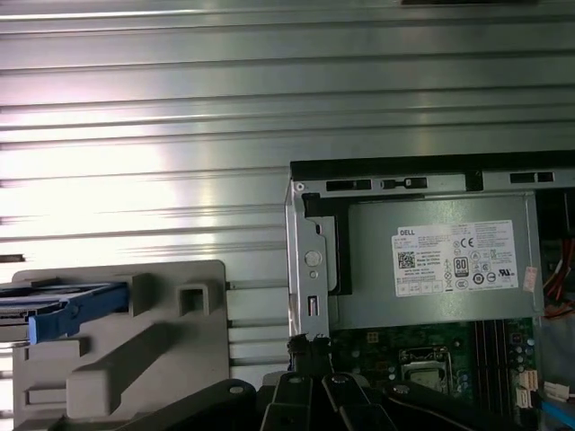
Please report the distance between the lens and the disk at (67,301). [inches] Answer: 9.4 inches
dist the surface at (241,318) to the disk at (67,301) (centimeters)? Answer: 17.1 centimeters
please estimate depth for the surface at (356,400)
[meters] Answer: 0.101 meters
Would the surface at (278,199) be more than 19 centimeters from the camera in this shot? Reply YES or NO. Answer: YES
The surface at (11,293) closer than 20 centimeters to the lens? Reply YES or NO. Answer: NO
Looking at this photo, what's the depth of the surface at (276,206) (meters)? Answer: 0.374 meters
